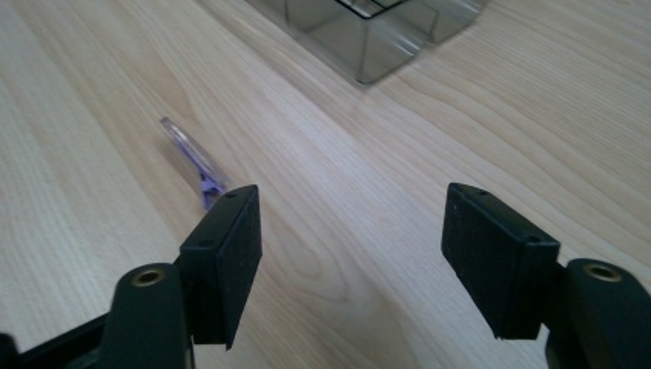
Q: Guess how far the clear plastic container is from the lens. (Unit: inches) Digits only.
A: 6.1
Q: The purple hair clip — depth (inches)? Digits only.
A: 5.6
